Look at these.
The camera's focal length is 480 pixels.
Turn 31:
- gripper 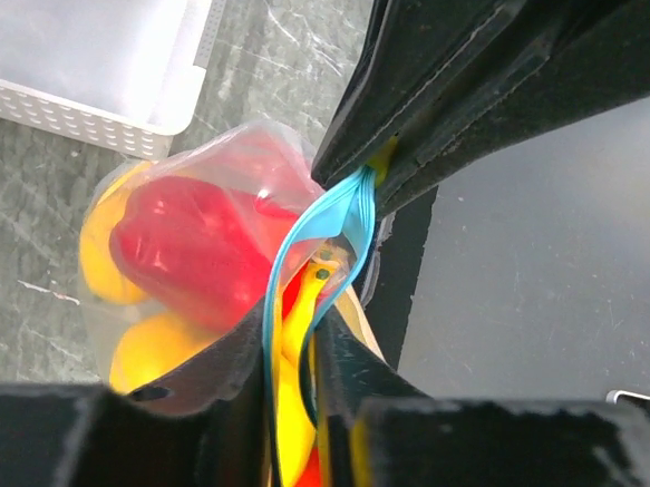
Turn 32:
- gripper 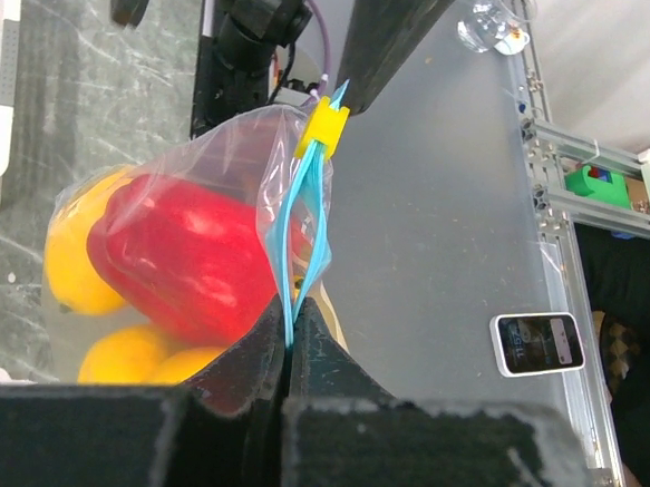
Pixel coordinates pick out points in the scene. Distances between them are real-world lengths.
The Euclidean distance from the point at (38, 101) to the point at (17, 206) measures 10.8 cm.
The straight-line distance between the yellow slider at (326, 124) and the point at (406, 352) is 45.9 cm.
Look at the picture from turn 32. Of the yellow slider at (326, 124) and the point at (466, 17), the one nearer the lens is the yellow slider at (326, 124).
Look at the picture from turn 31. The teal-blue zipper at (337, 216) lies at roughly 10.5 cm from the camera.
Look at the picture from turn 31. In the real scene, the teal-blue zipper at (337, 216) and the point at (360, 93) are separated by 3.0 cm, point to point.
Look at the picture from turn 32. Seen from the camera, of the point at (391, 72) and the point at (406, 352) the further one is the point at (406, 352).
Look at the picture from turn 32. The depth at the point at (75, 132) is 45.3 cm.
